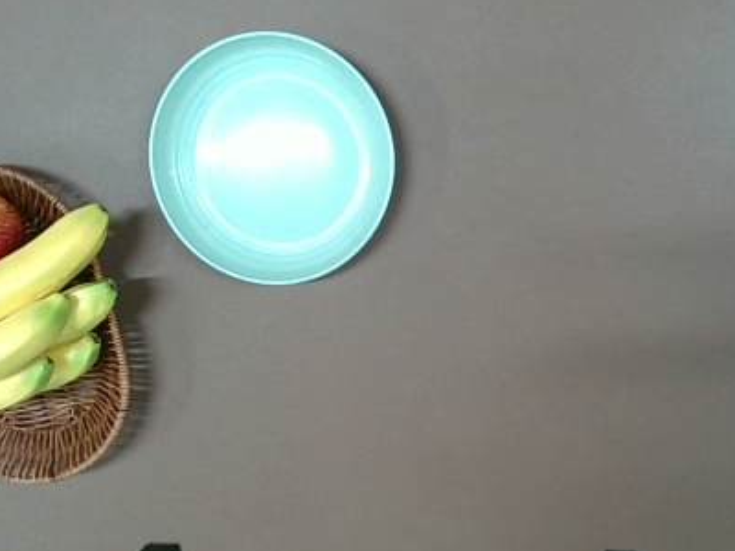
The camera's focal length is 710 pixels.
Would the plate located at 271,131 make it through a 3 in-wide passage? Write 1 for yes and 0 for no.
0

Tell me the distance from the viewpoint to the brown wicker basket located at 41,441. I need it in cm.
Roughly 63.9 cm from the viewpoint.

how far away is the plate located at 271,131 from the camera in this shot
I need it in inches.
22.8 in or so.

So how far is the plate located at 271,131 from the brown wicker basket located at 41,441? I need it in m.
About 0.350 m.

